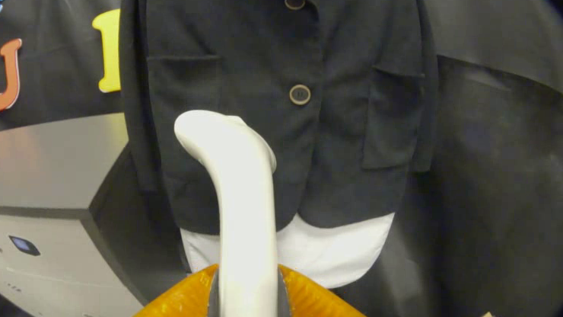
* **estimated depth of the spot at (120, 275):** 21.3 centimeters
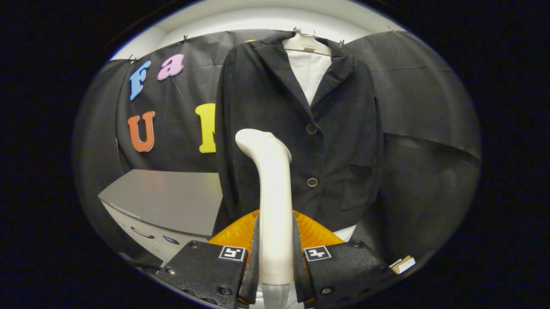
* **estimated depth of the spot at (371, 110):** 27.4 centimeters
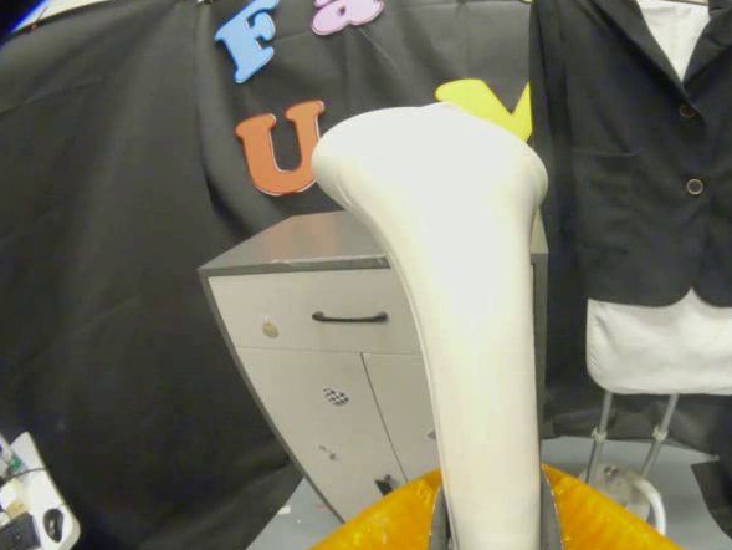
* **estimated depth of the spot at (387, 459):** 66.0 centimeters
